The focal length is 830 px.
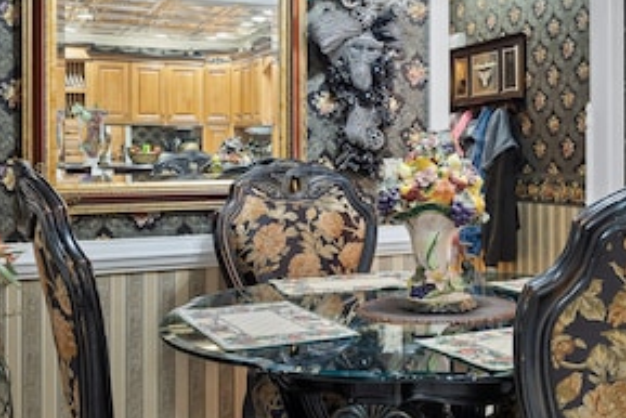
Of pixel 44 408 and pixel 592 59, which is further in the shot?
pixel 592 59

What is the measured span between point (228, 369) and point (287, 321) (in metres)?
1.27

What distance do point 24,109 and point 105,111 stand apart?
0.25m

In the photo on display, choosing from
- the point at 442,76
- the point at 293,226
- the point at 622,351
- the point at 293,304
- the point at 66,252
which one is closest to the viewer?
the point at 622,351

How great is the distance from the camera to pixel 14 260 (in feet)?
9.44

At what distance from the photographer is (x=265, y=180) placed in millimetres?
2900

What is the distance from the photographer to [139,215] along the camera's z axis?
320 centimetres

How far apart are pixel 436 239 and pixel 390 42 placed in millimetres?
1632

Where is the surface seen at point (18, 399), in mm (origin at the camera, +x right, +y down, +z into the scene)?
(-940, 618, 2961)

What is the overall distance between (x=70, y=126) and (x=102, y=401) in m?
1.69

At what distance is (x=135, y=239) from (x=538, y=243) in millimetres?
2772

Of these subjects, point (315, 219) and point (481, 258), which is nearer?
point (315, 219)

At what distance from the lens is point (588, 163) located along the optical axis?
4.22m

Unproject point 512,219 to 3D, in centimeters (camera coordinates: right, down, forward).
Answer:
(128, 7, 524)

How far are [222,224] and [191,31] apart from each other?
0.83m

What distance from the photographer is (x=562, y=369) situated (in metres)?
1.14

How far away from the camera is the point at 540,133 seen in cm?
504

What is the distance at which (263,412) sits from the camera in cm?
259

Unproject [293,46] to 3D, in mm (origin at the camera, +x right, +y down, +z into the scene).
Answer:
(-70, -638, 3305)

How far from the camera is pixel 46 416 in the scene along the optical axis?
2990 mm

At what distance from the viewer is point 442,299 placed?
6.48ft

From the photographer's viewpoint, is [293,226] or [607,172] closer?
[293,226]

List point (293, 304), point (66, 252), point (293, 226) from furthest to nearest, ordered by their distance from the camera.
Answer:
point (293, 226) > point (293, 304) > point (66, 252)
